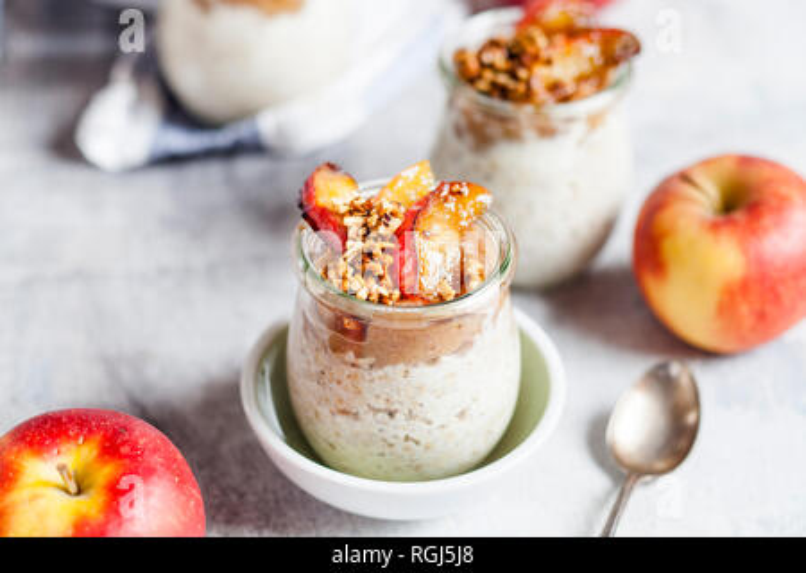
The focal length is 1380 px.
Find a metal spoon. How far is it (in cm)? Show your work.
Location: (652, 428)
Opposite edges: (604, 536), (681, 362)
Size in pixels = √((681 − 604)² + (536 − 362)²) = 190 px
Physical size ≈ 7.2 cm
Distance = focal length × physical size ÷ size in pixels = 1380 × 7.2 ÷ 190 = 52.3 cm
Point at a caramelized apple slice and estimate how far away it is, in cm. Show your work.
Location: (439, 240)
Opposite edges: (414, 294), (463, 183)
Size in pixels = √((463 − 414)² + (294 − 183)²) = 121 px
Physical size ≈ 3.9 cm
Distance = focal length × physical size ÷ size in pixels = 1380 × 3.9 ÷ 121 = 44.5 cm
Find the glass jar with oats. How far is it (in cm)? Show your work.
Location: (402, 339)
Opposite edges: (387, 185), (416, 478)
Size in pixels = √((416 − 387)² + (478 − 185)²) = 294 px
Physical size ≈ 9.7 cm
Distance = focal length × physical size ÷ size in pixels = 1380 × 9.7 ÷ 294 = 45.5 cm
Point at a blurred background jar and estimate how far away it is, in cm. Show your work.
Location: (540, 160)
Opposite edges: (461, 31), (593, 256)
Size in pixels = √((593 − 461)² + (256 − 31)²) = 261 px
Physical size ≈ 10.5 cm
Distance = focal length × physical size ÷ size in pixels = 1380 × 10.5 ÷ 261 = 55.5 cm
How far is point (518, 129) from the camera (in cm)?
54.3
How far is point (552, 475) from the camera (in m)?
0.512
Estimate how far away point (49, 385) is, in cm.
53.9
